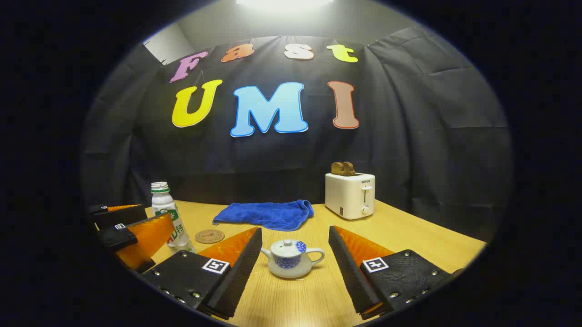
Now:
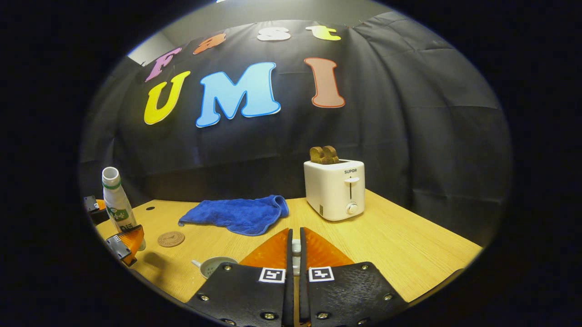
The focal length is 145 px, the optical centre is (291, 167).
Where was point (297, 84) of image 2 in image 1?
[321, 105]
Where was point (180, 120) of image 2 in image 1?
[213, 127]
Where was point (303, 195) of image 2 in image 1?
[322, 201]
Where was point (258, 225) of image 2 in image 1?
[292, 222]
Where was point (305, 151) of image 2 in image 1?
[326, 165]
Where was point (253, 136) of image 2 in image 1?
[283, 149]
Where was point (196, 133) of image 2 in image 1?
[230, 141]
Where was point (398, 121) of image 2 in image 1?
[402, 141]
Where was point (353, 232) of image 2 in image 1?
[368, 228]
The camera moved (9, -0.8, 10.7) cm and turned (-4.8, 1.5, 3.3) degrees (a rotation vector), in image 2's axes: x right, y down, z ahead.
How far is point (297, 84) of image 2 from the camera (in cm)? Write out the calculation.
Match in image 1: (321, 105)
Lens distortion: too large to triangulate
Depth: about 55.7 cm
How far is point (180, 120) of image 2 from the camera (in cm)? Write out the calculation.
Match in image 1: (213, 127)
Lens distortion: too large to triangulate
Depth: about 49.4 cm
